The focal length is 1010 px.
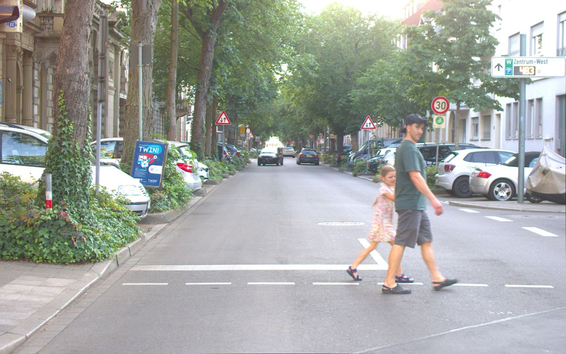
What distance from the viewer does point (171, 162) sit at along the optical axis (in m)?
19.6

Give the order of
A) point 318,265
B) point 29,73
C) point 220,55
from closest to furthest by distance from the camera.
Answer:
point 318,265 < point 29,73 < point 220,55

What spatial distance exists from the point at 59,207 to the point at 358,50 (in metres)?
57.5

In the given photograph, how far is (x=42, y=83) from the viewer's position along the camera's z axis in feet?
115

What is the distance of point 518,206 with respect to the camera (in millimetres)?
23733

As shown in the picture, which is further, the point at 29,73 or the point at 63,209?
the point at 29,73

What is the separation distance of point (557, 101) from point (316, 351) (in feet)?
119

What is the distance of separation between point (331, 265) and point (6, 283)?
403 centimetres

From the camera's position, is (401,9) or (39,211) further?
(401,9)

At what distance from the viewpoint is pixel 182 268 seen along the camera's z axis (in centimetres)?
1204

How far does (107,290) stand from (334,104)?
66060mm

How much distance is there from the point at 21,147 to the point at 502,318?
10.9 metres

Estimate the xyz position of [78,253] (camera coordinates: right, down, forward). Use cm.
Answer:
(-236, 93, 1174)

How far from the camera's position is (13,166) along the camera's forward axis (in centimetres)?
1599

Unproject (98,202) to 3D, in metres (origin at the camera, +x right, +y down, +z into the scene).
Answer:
(-2.42, 0.38, 13.37)

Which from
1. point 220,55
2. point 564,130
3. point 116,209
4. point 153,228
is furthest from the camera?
point 564,130

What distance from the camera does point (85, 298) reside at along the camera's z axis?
32.6ft

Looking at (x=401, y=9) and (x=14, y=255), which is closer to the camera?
(x=14, y=255)

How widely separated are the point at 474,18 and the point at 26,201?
22264 millimetres

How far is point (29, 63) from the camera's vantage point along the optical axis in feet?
111

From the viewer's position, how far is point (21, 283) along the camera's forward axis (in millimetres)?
10328

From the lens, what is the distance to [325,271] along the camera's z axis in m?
11.8

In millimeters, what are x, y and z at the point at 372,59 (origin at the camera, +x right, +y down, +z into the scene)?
(6040, -7451, 66680)
